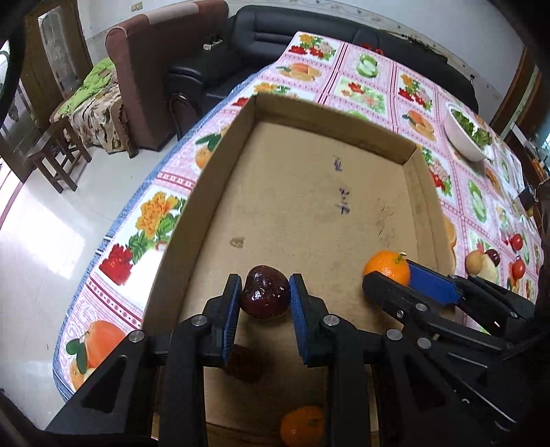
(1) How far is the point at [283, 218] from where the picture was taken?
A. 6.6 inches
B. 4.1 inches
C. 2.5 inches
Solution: A
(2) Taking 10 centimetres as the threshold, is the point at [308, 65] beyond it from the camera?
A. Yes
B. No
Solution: A
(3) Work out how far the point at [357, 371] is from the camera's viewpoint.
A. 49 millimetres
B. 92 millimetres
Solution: A
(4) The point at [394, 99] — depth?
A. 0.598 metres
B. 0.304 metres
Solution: B
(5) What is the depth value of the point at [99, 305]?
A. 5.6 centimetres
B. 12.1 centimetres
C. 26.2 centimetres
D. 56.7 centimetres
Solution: B
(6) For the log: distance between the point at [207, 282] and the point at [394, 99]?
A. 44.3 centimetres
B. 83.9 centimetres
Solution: A
